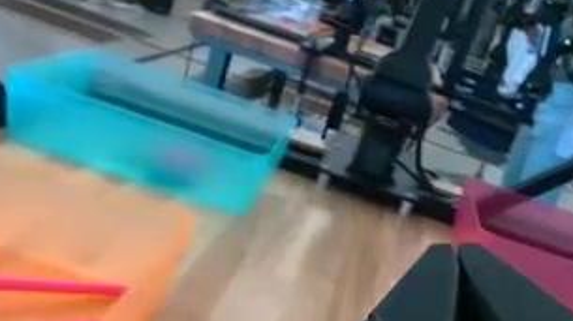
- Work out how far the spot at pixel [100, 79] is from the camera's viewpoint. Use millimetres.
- 802 mm or so.
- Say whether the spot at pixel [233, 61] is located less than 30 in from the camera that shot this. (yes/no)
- No.
